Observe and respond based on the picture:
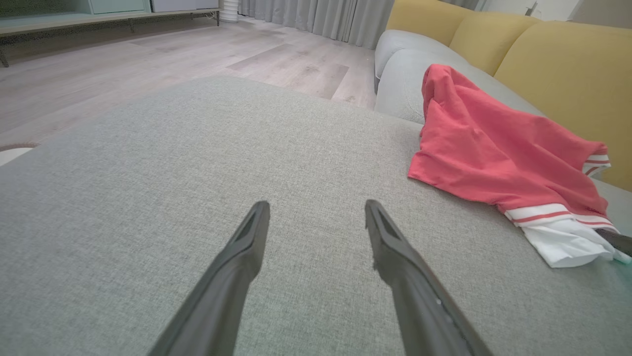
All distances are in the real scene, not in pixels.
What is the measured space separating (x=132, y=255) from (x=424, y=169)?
267 mm

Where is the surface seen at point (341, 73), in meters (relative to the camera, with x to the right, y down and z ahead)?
(0.215, -0.968, 2.008)

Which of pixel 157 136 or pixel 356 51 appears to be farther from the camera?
pixel 356 51

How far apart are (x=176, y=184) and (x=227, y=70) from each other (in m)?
1.56

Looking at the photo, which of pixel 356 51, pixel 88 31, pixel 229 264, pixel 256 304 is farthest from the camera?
pixel 356 51

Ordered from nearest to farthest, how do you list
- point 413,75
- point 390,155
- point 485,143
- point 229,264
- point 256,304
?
1. point 229,264
2. point 256,304
3. point 485,143
4. point 390,155
5. point 413,75

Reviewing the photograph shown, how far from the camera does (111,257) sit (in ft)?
0.51

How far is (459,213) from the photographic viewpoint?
0.764 ft

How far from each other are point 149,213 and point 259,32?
3.09 meters

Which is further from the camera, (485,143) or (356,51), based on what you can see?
(356,51)

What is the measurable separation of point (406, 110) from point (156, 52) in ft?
5.65

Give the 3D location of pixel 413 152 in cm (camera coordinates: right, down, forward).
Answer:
(12.7, -4.8, 31.3)

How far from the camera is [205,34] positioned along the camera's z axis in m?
2.13

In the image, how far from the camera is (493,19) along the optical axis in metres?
1.56

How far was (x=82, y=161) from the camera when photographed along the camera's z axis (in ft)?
0.69

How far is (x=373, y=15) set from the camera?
3040mm

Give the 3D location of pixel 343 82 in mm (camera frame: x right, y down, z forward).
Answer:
(208, -799, 1807)

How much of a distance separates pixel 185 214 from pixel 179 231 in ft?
0.05

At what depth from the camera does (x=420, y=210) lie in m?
0.23

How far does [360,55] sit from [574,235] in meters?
3.01

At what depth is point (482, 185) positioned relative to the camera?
23.3 centimetres

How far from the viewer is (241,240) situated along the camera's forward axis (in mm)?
82

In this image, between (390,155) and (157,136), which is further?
(390,155)
